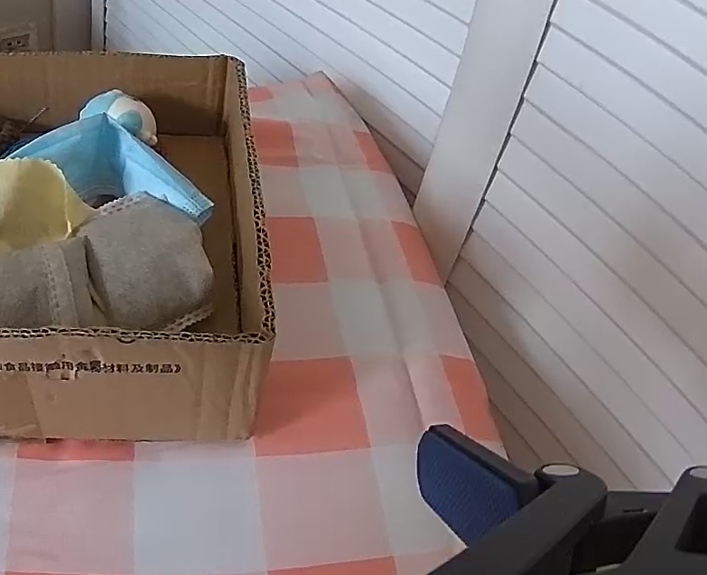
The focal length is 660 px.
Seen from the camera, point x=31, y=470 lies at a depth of 271 millimeters.
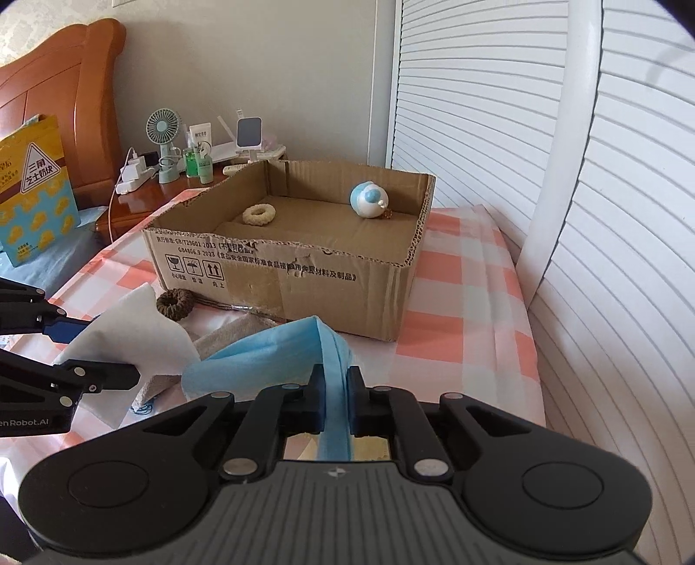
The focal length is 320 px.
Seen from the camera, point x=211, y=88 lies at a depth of 798 millimeters.
